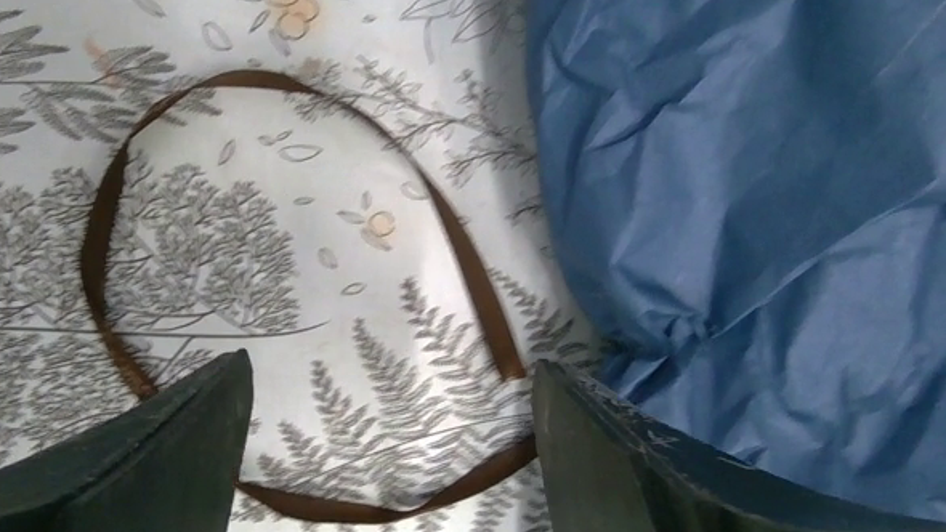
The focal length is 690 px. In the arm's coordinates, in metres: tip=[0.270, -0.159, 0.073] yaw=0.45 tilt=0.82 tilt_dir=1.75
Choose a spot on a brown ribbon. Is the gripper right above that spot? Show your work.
Brown ribbon: pixel (307, 508)
Spot straight below the gripper: (338, 334)
Offset right in the picture ≈ -0.011 m
Offset up in the picture ≈ -0.055 m
Picture right, in the arm's axes = (cos(yaw), sin(yaw)) = (cos(0.45), sin(0.45)) = (0.900, 0.435)
Picture up, in the arm's axes = (-sin(yaw), cos(yaw)) = (-0.435, 0.900)
Move = offset right * picture right + offset up * picture up = -0.011 * (0.900, 0.435) + (-0.055) * (-0.435, 0.900) = (0.014, -0.054) m
Goal = tip + move = (0.270, -0.159) + (0.014, -0.054) = (0.284, -0.213) m
Distance to move = sqrt(0.014^2 + (-0.054)^2) = 0.056 m
Lined up (within 0.02 m)? 0.056 >= 0.02, so no
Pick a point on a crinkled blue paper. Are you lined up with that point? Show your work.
Crinkled blue paper: pixel (802, 56)
Spot straight below the gripper: (338, 334)
Offset right in the picture ≈ 0.099 m
Offset up in the picture ≈ 0.073 m
Picture right, in the arm's axes = (cos(yaw), sin(yaw)) = (cos(0.45), sin(0.45)) = (0.900, 0.435)
Picture up, in the arm's axes = (-sin(yaw), cos(yaw)) = (-0.435, 0.900)
Move = offset right * picture right + offset up * picture up = 0.099 * (0.900, 0.435) + 0.073 * (-0.435, 0.900) = (0.057, 0.109) m
Goal = tip + move = (0.270, -0.159) + (0.057, 0.109) = (0.327, -0.050) m
Distance to move = sqrt(0.057^2 + 0.109^2) = 0.123 m
Lined up (within 0.02 m)? 0.123 >= 0.02, so no
